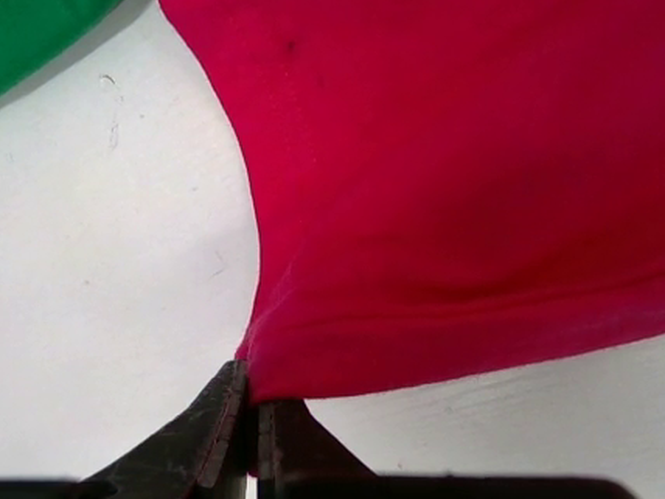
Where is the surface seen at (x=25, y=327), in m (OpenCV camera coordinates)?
(-0.124, 0.031, 0.233)

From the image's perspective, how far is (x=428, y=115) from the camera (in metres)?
0.16

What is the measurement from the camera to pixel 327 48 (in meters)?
0.17

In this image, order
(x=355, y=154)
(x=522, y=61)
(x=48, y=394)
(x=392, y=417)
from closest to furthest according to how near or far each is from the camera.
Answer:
(x=522, y=61) < (x=355, y=154) < (x=392, y=417) < (x=48, y=394)

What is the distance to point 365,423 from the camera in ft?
0.64

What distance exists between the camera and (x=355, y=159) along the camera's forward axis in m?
0.17

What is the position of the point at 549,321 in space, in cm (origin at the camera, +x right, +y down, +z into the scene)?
(5.6, 1.9, 16.1)

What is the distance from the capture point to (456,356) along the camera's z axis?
0.17m

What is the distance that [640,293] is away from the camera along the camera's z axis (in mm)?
153

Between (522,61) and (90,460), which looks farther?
(90,460)

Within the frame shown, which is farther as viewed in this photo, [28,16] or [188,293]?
[188,293]

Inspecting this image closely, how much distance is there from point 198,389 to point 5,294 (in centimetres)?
9.0

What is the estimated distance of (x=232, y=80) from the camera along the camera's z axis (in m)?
0.17

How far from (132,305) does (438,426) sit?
11.3cm

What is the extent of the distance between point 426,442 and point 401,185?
3.21 inches

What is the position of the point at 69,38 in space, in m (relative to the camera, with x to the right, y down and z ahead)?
(-0.075, -0.060, 0.171)

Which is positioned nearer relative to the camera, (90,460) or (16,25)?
(16,25)

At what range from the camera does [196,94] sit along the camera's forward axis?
7.05 inches

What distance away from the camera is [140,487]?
70mm

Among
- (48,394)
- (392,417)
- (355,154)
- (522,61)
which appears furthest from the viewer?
(48,394)

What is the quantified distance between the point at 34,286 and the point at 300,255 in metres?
0.12

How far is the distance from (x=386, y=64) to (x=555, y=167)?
4.9 centimetres

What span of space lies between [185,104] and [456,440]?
0.13 meters
